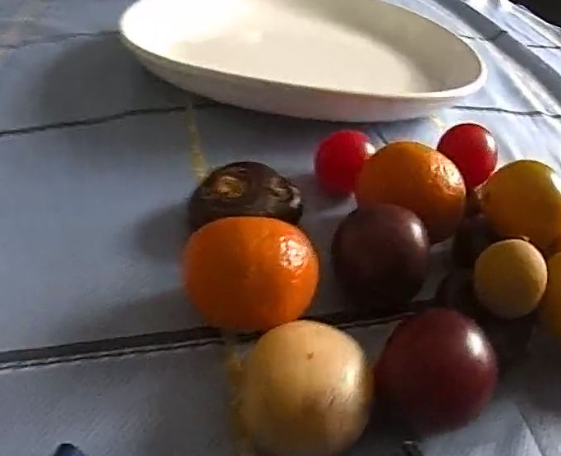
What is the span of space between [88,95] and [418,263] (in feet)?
0.791

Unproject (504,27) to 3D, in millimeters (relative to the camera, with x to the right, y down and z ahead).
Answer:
(282, -263, 562)

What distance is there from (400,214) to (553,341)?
8.8cm

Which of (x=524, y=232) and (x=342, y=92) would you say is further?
(x=342, y=92)

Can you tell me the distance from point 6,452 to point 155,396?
0.179ft

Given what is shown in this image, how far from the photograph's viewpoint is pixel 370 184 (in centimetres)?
21.0

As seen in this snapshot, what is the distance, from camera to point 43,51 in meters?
0.377

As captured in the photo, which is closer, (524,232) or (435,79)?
(524,232)

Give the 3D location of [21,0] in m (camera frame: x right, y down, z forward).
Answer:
(-0.296, -0.290, 0.510)

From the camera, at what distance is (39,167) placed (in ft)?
0.821

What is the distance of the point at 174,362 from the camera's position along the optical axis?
0.169m

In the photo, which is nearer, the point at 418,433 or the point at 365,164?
the point at 418,433

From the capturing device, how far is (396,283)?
0.181m

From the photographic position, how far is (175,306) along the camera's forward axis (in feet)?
0.618

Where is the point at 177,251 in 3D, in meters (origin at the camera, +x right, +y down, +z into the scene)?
(-0.043, 0.009, 0.210)

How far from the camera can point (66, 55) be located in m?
0.368

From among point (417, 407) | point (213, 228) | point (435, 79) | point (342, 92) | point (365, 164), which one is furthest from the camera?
point (435, 79)

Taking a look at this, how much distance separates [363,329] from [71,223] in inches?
5.38

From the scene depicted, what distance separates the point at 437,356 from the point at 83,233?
6.17 inches

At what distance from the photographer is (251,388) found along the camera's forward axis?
0.462ft

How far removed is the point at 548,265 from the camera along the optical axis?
17.1cm

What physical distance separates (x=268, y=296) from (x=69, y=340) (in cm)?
7.7

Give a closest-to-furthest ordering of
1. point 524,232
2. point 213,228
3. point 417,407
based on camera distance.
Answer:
1. point 417,407
2. point 213,228
3. point 524,232
